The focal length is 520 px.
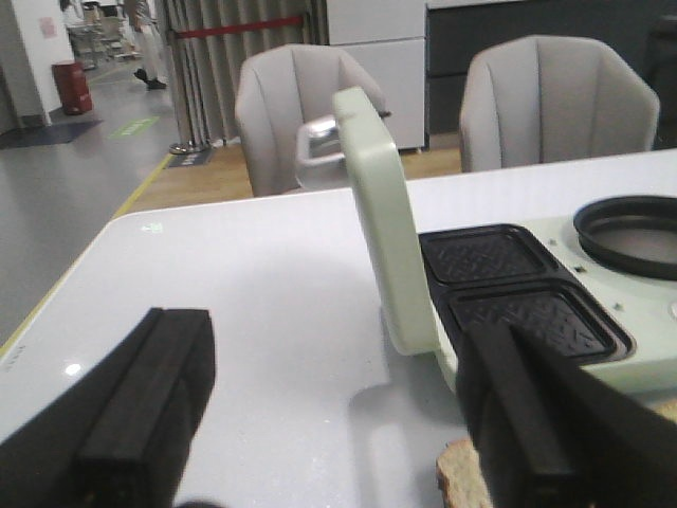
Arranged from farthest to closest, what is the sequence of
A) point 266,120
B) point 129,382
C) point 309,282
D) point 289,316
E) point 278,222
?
point 266,120
point 278,222
point 309,282
point 289,316
point 129,382

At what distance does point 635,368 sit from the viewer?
383 millimetres

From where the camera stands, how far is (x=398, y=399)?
449 millimetres

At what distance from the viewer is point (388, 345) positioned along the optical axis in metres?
0.513

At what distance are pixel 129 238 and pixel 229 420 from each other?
0.453 meters

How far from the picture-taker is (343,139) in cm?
36.2

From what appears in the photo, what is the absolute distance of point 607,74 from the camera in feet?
4.256

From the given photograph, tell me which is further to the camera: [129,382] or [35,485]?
[129,382]

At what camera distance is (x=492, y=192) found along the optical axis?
83.8cm

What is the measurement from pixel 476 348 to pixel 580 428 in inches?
0.95

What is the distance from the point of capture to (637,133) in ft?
4.165

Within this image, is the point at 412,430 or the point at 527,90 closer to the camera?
the point at 412,430

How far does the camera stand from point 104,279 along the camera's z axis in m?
0.698

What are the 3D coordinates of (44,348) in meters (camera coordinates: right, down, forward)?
(-0.321, 0.129, 0.571)

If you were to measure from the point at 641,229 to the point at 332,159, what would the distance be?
396 mm

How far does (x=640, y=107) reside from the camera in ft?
4.110

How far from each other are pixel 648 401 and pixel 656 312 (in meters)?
0.071

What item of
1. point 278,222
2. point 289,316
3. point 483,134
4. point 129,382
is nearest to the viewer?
point 129,382

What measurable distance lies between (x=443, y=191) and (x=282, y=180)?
95.5 centimetres

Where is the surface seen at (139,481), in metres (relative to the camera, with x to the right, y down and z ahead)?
(-0.027, 0.034, 0.071)

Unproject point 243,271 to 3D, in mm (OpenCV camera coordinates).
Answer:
(-126, 54, 683)

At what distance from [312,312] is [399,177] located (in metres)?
0.309

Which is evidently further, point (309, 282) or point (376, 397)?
point (309, 282)
